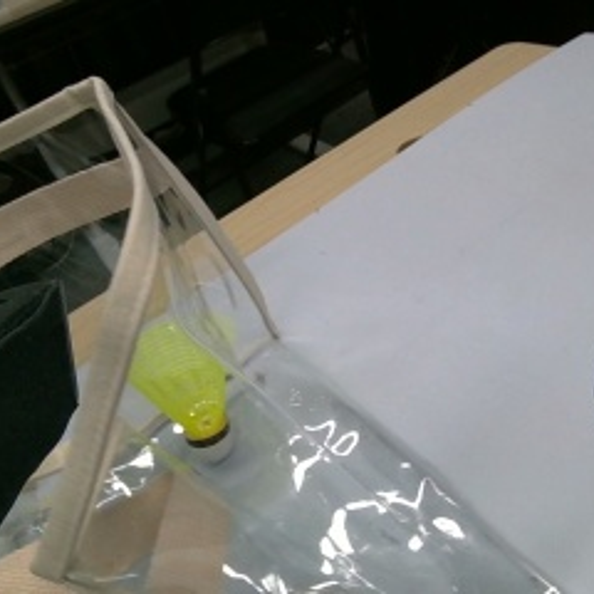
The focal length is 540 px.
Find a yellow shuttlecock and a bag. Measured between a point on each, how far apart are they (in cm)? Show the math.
Yellow shuttlecock: pixel (176, 377), depth ≈ 29.3 cm
Bag: pixel (221, 483), depth ≈ 30.0 cm
Gap in the image plane ≈ 6.5 cm
Depth gap = 30.0 - 29.3 = 0.7 cm
Total distance = √(gap in the image plane² + depth gap²) = √(6.5² + 0.7²) = 6.5 cm
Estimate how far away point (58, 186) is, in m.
0.257
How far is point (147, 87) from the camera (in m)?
1.578
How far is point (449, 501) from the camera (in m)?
0.268
